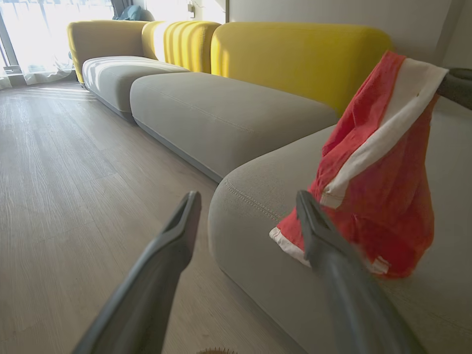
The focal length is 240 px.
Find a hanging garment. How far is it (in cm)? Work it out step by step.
Pixel: (383, 197)
Edge pixels: (321, 159), (425, 167)
Size in the image = sqrt((425 - 321)**2 + (167 - 159)**2) = 104 px
Actual size ~ 10.3 cm
Distance = focal length * actual size / size in the image = 240 * 10.3 / 104 = 23.8 cm
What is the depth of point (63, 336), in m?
0.547
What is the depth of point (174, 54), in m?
2.068
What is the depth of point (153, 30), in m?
2.264
